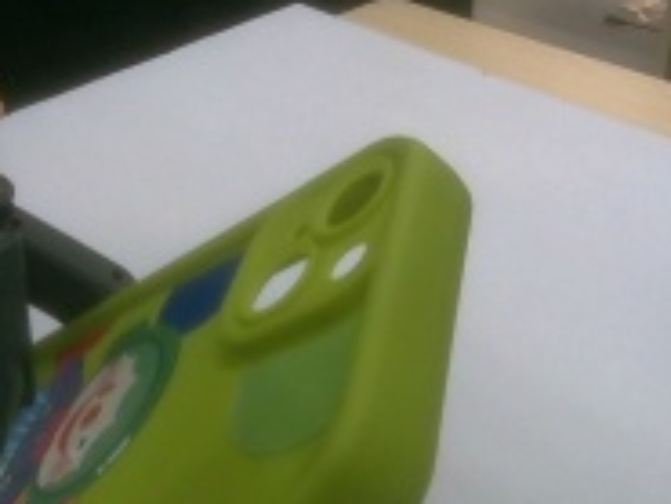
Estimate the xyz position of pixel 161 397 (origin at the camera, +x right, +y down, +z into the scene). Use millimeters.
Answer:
(-29, 24, 129)

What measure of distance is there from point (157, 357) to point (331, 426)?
63 millimetres

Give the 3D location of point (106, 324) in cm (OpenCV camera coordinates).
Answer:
(-5.2, 1.6, 17.7)

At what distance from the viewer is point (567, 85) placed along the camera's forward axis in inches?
20.66

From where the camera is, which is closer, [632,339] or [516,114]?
[632,339]

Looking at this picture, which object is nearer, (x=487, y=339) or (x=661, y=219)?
(x=487, y=339)

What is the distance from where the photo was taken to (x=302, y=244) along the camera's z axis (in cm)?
12.9

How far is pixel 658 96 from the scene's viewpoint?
19.96 inches

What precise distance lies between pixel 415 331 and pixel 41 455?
9.0 centimetres

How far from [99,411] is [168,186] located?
29.1 cm

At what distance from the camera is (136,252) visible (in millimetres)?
378

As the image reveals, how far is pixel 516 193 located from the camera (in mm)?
398

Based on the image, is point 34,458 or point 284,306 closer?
point 284,306

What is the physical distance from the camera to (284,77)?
0.521m

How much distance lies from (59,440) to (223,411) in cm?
5.4

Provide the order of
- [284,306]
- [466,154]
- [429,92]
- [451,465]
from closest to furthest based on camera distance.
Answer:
[284,306] → [451,465] → [466,154] → [429,92]

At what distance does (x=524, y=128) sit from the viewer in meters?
0.450

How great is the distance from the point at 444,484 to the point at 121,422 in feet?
0.515

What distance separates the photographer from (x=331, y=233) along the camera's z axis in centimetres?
12.3

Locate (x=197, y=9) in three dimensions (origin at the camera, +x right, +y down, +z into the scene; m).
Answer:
(-0.232, -0.408, 1.294)

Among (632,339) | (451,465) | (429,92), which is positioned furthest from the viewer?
(429,92)

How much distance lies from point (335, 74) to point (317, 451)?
17.85 inches

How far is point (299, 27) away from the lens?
0.591 meters
